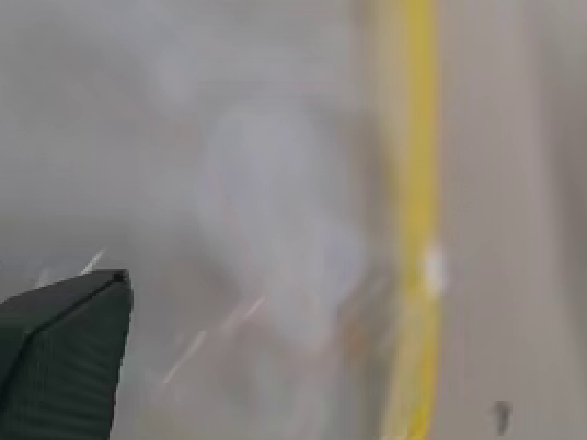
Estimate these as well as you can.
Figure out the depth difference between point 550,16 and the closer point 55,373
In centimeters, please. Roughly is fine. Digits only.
22
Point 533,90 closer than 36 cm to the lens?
yes
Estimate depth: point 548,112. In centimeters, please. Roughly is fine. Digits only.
27
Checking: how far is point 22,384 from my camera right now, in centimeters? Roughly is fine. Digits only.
7
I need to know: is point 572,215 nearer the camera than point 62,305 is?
no
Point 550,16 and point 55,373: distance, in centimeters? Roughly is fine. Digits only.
26
